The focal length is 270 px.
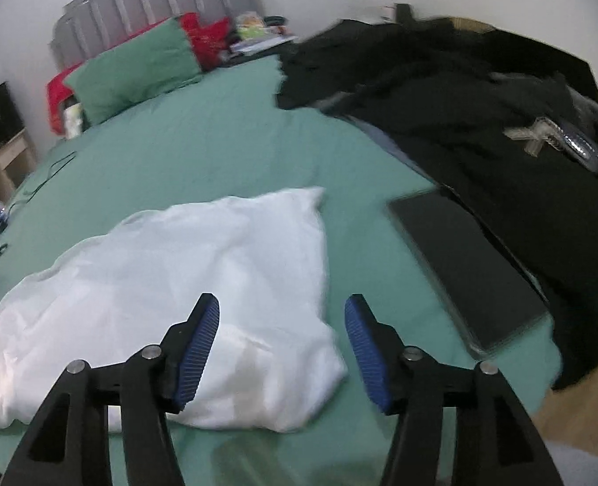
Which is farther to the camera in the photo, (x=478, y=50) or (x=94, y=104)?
(x=94, y=104)

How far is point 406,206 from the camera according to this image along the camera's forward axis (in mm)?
235

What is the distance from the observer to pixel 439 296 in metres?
0.175

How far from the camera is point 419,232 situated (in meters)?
0.211

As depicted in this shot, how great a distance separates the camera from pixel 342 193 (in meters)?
0.272

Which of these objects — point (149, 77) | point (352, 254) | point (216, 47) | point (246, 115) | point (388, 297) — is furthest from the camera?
point (216, 47)

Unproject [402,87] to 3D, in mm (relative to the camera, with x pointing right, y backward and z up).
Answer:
(145, -310, 210)

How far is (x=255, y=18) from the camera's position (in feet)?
3.356

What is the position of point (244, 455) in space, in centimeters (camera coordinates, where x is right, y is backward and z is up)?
(-3.0, -12.4, -12.8)

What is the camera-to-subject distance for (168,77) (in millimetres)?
902

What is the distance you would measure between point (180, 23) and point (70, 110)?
2.399ft

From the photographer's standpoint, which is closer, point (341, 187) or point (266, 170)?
point (341, 187)

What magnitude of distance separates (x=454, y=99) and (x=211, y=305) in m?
0.324

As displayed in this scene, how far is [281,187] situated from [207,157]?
16.7 cm

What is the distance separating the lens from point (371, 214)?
245mm

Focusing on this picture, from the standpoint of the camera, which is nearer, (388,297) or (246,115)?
(388,297)

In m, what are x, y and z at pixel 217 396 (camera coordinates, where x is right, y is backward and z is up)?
(-0.044, -0.130, -0.086)

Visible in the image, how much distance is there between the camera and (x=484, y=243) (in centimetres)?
18.7

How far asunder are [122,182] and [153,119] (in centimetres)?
38.1

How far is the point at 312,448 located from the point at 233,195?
264 millimetres

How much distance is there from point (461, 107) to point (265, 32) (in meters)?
1.219

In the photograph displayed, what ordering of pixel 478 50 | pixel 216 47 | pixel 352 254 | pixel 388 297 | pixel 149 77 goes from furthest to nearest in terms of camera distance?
pixel 216 47, pixel 149 77, pixel 478 50, pixel 352 254, pixel 388 297

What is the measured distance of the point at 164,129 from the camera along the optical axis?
555 millimetres
